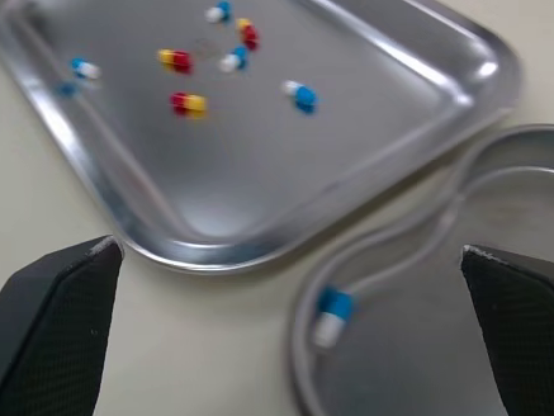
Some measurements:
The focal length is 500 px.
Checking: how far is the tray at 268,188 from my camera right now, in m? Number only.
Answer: 0.226
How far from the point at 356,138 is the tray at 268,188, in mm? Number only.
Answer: 53
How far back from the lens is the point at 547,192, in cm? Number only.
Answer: 21.8
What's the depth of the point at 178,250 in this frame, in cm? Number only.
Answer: 17.8
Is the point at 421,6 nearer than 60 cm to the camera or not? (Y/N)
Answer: Y.
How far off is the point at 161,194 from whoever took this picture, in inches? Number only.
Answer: 8.8
